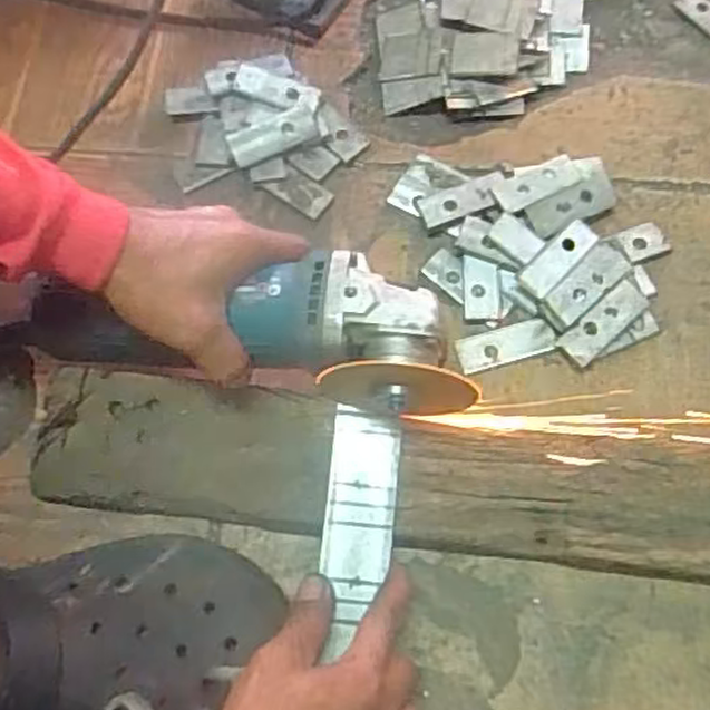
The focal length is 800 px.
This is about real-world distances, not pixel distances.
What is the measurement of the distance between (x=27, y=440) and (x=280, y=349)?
0.198 m

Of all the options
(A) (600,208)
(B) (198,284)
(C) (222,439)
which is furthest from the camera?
(A) (600,208)

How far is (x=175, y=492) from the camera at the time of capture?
1.591ft

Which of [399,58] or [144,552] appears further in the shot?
[399,58]

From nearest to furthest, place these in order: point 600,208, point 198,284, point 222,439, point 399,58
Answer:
point 198,284 < point 222,439 < point 600,208 < point 399,58

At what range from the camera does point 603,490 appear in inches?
18.48

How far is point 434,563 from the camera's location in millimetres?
495

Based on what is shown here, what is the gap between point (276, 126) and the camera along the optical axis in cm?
58.4

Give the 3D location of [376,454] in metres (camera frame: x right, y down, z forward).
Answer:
(0.013, 0.058, 0.474)

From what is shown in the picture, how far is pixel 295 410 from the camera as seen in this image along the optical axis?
487 mm

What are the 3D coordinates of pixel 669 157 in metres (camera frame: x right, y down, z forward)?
(0.237, -0.149, 0.593)

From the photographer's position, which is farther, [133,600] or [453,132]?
[453,132]

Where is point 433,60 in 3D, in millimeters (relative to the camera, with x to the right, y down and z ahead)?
(61, -228, 615)

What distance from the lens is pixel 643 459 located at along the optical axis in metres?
0.470

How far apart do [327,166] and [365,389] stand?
0.696 feet

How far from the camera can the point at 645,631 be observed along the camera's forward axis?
47.9cm

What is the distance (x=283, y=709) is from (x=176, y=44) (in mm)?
501

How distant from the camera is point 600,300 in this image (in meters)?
0.530

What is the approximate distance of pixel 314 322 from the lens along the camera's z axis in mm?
430

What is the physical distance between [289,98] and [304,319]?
23.4cm

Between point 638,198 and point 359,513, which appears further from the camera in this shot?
point 638,198

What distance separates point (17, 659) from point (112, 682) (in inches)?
1.89

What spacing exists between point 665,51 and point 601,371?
11.64 inches
